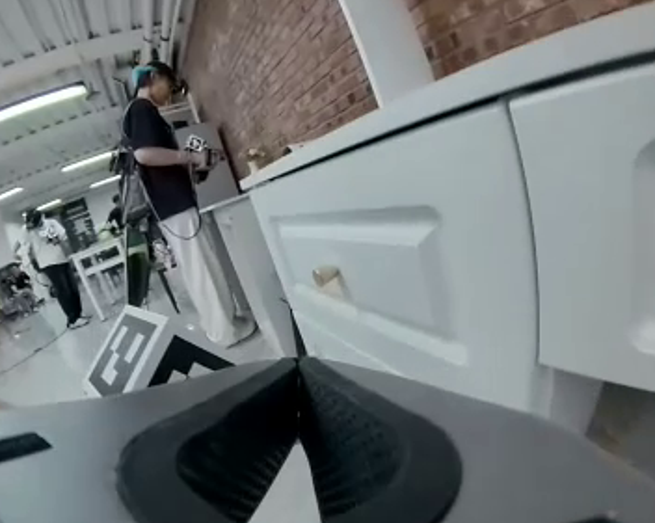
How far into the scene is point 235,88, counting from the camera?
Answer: roughly 5.8 ft
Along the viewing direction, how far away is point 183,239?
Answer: roughly 4.1 ft
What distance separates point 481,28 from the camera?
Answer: roughly 1.7 ft
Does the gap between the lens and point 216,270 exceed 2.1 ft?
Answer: yes
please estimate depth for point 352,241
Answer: roughly 0.8 ft
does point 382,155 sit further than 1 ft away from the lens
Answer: no
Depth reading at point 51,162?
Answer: roughly 10.0 ft
